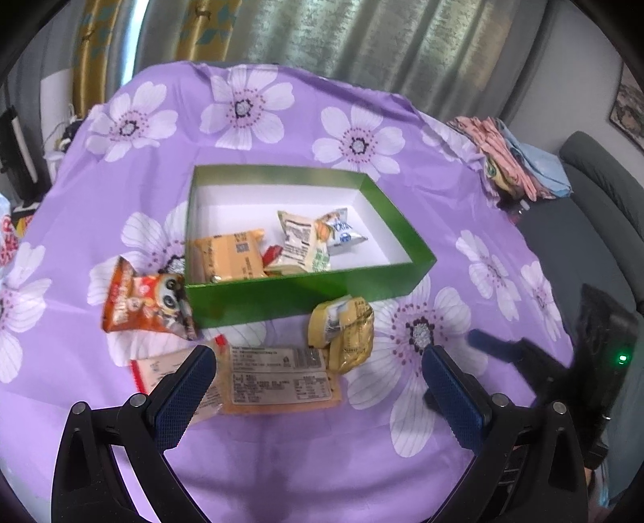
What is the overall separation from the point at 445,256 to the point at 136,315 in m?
0.47

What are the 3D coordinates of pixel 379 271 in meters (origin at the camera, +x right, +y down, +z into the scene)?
(0.060, -0.004, 0.244)

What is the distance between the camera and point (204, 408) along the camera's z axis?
16.2 cm

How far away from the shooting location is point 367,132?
55.4 centimetres

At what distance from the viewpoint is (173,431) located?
0.06 meters

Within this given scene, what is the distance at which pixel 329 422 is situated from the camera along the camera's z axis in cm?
19.2

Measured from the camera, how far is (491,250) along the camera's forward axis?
0.55m

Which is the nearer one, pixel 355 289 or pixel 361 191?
pixel 355 289

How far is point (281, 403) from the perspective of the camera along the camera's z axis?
0.17 metres

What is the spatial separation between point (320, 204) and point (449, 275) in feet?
0.83

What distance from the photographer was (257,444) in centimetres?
16.2

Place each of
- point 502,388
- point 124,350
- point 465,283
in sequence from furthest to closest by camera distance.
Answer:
point 465,283
point 502,388
point 124,350

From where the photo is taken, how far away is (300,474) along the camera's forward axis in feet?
0.50

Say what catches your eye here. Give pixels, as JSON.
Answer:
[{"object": "small green light", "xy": [622, 357]}]

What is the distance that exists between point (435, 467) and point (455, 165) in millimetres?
691

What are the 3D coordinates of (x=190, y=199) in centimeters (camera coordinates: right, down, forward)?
(-14.3, -8.4, 24.0)

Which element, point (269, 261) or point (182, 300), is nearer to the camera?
point (182, 300)

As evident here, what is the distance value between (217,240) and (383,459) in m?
0.28
